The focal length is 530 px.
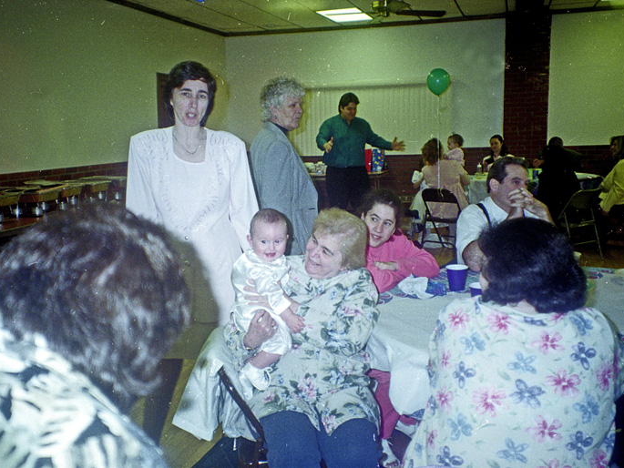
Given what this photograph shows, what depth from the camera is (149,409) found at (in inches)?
116

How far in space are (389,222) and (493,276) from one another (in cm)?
121

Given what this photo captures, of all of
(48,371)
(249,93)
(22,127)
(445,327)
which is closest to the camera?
(48,371)

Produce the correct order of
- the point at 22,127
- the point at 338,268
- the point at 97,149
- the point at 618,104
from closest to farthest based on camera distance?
the point at 338,268 → the point at 22,127 → the point at 97,149 → the point at 618,104

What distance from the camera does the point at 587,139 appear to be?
8738 mm

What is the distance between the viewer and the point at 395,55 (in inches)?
375

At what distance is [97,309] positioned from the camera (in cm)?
69

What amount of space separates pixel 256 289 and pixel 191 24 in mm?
7984

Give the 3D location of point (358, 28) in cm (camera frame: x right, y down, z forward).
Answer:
(85, -374, 963)

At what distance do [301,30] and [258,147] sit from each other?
7.93 m

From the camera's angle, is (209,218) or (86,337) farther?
(209,218)

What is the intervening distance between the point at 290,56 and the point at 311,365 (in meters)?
9.08

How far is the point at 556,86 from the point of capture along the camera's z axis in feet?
28.8

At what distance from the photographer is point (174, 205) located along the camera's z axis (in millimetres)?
2370

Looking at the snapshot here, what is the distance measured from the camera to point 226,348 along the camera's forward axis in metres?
1.95

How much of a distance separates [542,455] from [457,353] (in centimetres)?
31

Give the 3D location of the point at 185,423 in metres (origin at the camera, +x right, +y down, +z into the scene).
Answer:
(-0.43, 0.64, 1.79)

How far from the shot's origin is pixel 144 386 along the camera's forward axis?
0.78 metres

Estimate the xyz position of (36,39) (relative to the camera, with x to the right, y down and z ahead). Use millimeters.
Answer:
(-3001, -2123, 5842)

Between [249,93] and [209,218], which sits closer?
[209,218]

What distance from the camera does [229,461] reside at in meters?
2.43

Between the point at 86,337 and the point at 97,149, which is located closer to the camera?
the point at 86,337

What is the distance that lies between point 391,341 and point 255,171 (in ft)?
4.21
